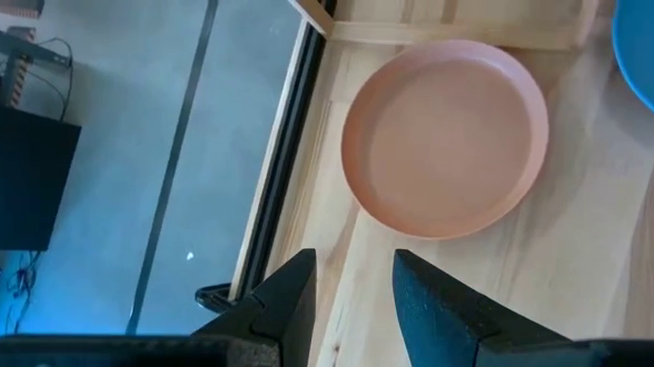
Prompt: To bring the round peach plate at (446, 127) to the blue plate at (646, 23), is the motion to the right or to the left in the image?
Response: right

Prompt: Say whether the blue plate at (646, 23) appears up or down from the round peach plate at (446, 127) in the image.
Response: up

